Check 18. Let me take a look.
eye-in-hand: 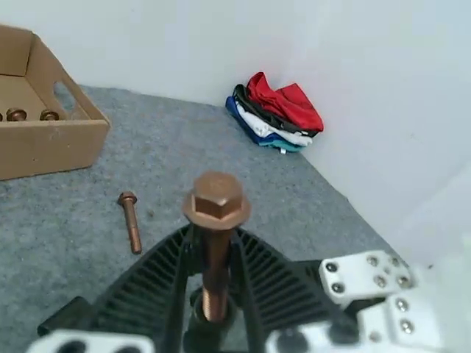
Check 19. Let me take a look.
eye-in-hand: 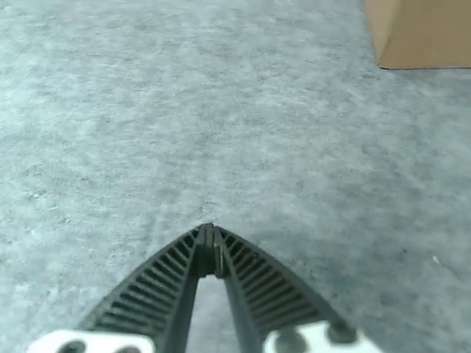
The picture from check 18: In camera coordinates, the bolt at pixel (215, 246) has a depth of 11.2 centimetres.
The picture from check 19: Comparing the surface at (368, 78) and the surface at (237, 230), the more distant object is the surface at (368, 78).
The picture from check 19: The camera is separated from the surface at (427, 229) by 17.9 centimetres.
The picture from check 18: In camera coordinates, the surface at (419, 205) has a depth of 63.2 centimetres.
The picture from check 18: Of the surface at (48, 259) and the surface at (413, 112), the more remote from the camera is the surface at (413, 112).
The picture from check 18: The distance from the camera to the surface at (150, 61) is 57.6 centimetres.
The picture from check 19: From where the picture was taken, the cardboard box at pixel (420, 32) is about 21.0 centimetres away.
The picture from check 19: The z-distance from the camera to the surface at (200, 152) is 21.2 centimetres.
